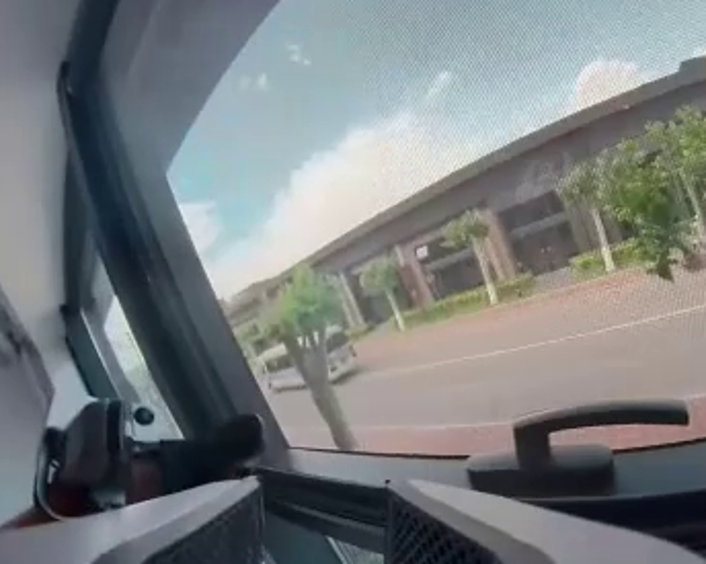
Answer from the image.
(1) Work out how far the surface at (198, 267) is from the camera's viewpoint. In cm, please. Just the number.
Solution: 39.1
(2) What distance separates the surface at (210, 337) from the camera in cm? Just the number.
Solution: 38.7
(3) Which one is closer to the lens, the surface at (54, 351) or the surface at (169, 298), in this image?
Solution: surface at (169, 298)
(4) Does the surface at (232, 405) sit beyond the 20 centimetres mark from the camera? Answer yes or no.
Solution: yes
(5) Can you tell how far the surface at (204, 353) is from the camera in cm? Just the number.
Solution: 38.3
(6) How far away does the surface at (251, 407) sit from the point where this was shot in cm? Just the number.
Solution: 39.2
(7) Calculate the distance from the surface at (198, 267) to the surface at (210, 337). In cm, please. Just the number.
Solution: 9.7
